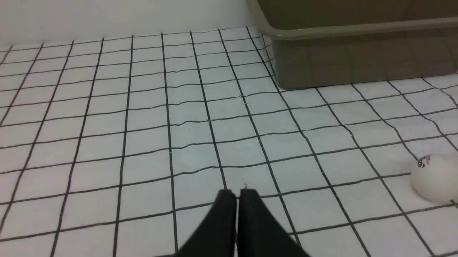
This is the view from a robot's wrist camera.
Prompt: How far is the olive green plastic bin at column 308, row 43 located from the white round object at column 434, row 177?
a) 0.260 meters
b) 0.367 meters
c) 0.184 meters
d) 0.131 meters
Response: c) 0.184 meters

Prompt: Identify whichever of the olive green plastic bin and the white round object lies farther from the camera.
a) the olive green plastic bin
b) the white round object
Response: a) the olive green plastic bin

